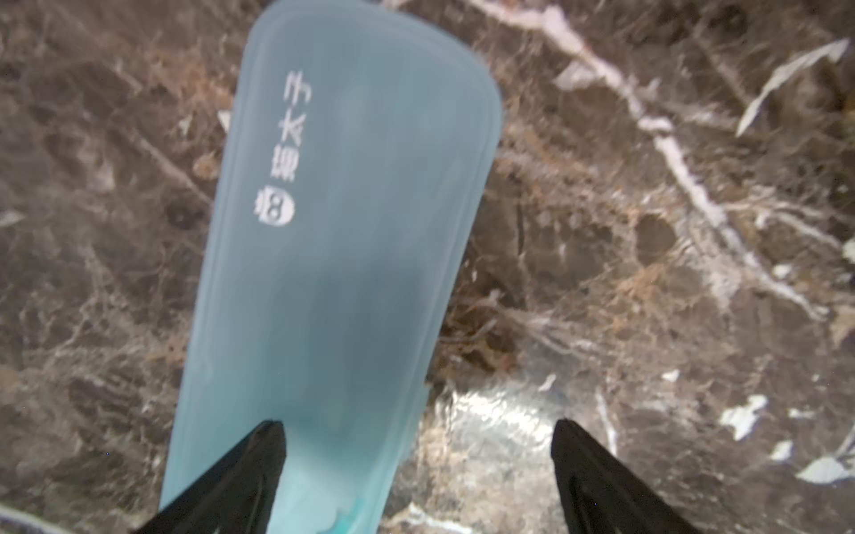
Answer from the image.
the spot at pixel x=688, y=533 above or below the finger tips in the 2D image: below
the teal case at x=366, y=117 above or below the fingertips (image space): above
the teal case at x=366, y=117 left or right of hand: left
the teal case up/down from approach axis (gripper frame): 84 mm up
